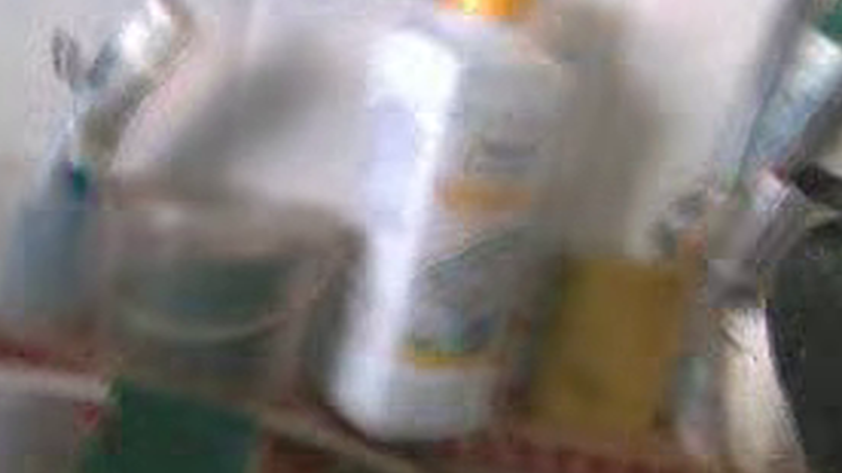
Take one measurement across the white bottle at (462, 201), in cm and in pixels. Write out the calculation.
Actual size ≈ 8.0 cm
Opposite edges: (365, 188), (534, 212)
Apparent size = √((534 - 365)² + (212 - 188)²) = 171 px
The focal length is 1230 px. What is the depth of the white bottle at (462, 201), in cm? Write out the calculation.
Distance from the camera = focal length × actual size / apparent size = 1230 × 8.0 / 171 = 57.5 cm
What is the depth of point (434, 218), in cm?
55.9
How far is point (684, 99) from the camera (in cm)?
64.0
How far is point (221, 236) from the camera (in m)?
0.561
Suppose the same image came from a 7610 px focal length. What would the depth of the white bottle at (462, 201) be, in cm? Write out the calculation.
Distance from the camera = focal length × actual size / apparent size = 7610 × 8.0 / 171 = 356.0 cm
